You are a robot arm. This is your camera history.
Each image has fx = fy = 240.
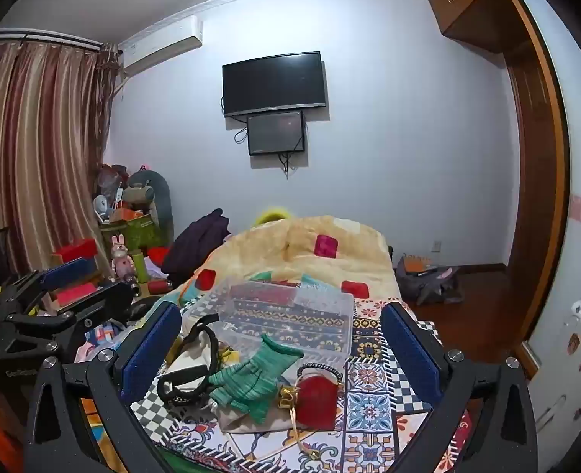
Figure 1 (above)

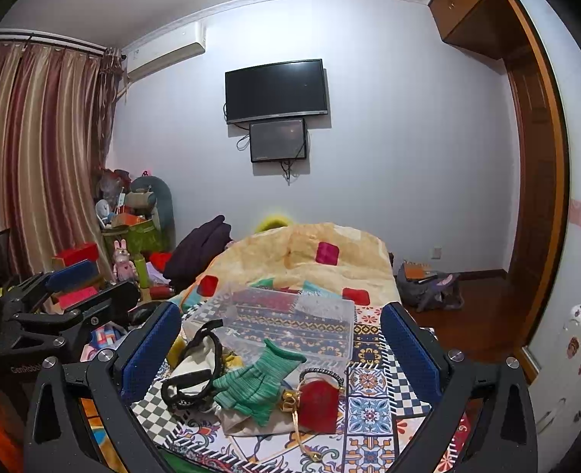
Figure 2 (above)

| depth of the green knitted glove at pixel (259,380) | 0.24 meters |
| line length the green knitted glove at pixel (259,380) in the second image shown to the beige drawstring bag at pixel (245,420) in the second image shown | 0.06 meters |
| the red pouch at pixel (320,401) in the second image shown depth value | 0.24 meters |
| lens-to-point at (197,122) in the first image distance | 1.62 meters |
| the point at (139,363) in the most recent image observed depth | 0.06 meters |
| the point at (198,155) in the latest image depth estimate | 1.71 meters |
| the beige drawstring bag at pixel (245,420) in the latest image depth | 0.22 meters |
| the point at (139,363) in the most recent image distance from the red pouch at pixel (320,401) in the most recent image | 0.26 meters |
